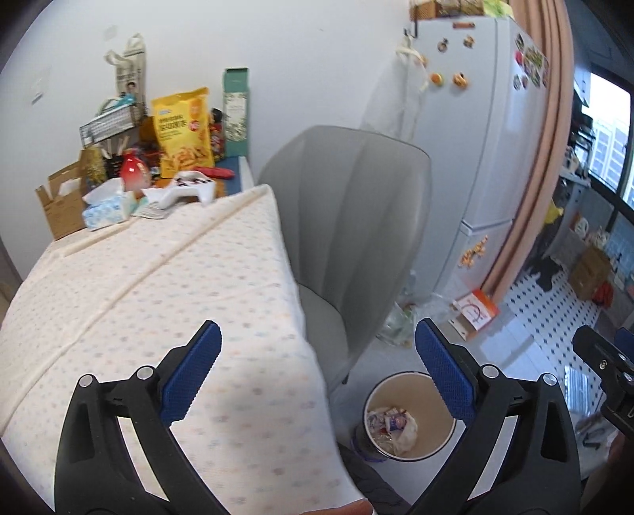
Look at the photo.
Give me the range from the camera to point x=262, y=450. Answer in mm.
About 164 millimeters
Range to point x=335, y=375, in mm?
About 521 millimeters
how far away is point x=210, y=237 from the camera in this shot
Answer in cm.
About 42.3 centimeters
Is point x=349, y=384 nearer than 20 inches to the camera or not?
No
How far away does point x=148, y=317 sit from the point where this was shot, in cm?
About 26.8 centimeters
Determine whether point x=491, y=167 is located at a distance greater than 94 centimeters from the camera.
No
